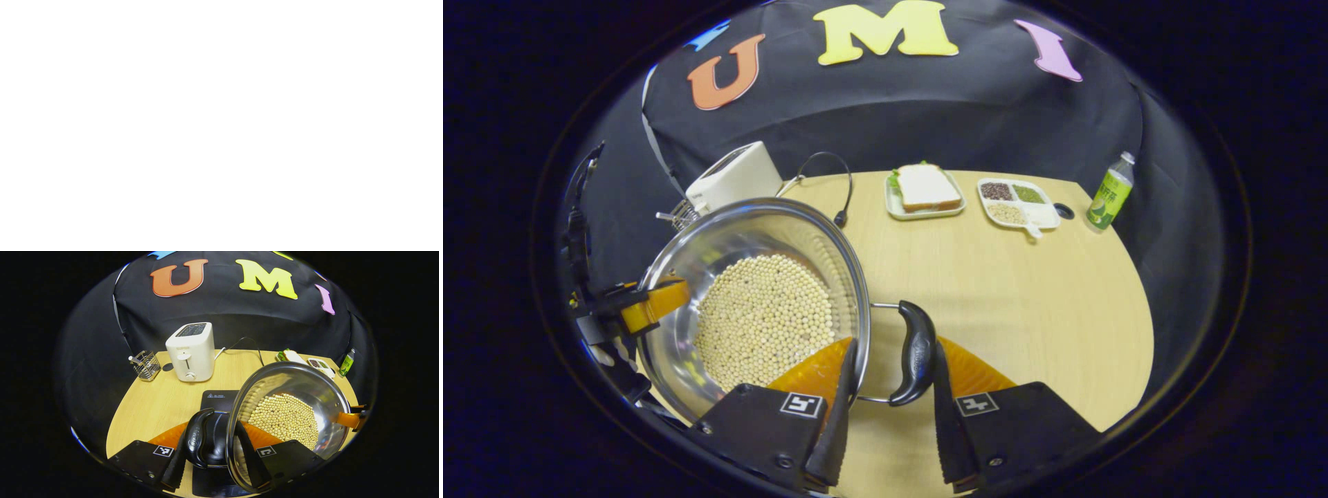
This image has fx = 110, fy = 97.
[request] From the camera's point of view, which is nearer: the black induction cooktop seen at (219, 398) or the surface at (283, 371)?
[reply] surface at (283, 371)
[request] From the camera's point of view, which is nearer: the steel pot seen at (310, 386) or the white toaster seen at (191, 352)?
[reply] steel pot
[request] From the camera's point of view, which is nearer: the surface at (215, 407) or the wooden table seen at (154, 405)?
[reply] surface at (215, 407)
[request] From the camera's point of view, which is nearer: the surface at (263, 352) or the surface at (261, 440)?
[reply] surface at (261, 440)
[request] From the camera's point of view, which is nearer: the surface at (269, 379) or the surface at (184, 381)?
[reply] surface at (269, 379)
